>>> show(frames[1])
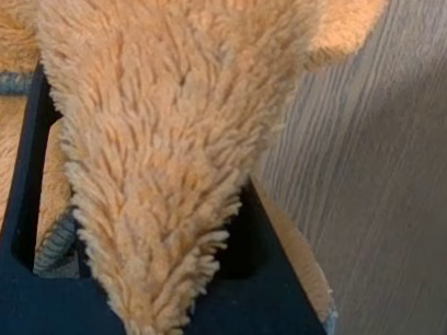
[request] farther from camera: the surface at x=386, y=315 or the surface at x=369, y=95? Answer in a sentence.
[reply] Of the two, the surface at x=386, y=315 and the surface at x=369, y=95, the farther is the surface at x=386, y=315.
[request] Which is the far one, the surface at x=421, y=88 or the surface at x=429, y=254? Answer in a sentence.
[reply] When the surface at x=421, y=88 and the surface at x=429, y=254 are compared by camera distance, the farther is the surface at x=429, y=254.
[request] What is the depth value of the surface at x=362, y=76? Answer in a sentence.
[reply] The surface at x=362, y=76 appears at a camera distance of 488 mm.
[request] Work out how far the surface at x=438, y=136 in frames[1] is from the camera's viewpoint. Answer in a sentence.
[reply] In camera coordinates, the surface at x=438, y=136 in frames[1] has a depth of 521 mm.
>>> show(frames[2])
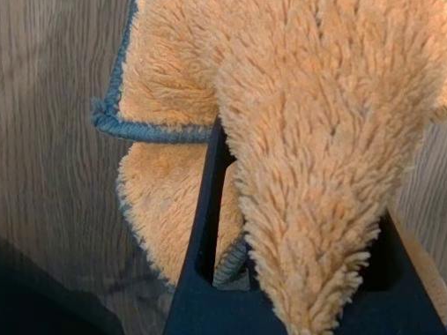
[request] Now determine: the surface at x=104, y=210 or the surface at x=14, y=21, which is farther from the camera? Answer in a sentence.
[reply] Between the surface at x=104, y=210 and the surface at x=14, y=21, the one lying at greater depth is the surface at x=104, y=210.
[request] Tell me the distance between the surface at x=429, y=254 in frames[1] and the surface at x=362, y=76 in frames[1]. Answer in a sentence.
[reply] The distance from the surface at x=429, y=254 in frames[1] to the surface at x=362, y=76 in frames[1] is 163 mm.
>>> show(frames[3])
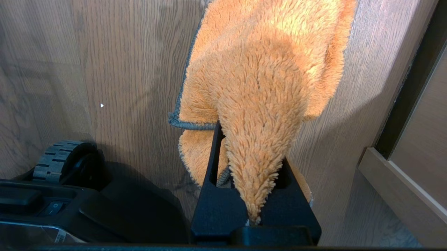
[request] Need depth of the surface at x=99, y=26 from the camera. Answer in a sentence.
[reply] The surface at x=99, y=26 has a depth from the camera of 405 mm.
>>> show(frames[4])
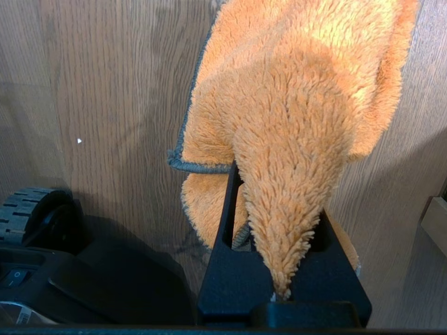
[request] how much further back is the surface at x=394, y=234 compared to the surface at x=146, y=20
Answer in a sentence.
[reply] The range offset of the surface at x=394, y=234 beyond the surface at x=146, y=20 is 95 mm.
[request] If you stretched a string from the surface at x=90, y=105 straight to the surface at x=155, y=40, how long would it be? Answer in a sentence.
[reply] The direct distance between the surface at x=90, y=105 and the surface at x=155, y=40 works out to 146 mm.
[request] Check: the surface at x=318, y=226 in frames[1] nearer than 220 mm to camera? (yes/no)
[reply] no
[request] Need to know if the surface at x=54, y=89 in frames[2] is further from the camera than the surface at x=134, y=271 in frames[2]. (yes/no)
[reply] no
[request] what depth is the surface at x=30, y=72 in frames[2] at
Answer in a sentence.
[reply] From where the picture was taken, the surface at x=30, y=72 in frames[2] is about 463 mm away.
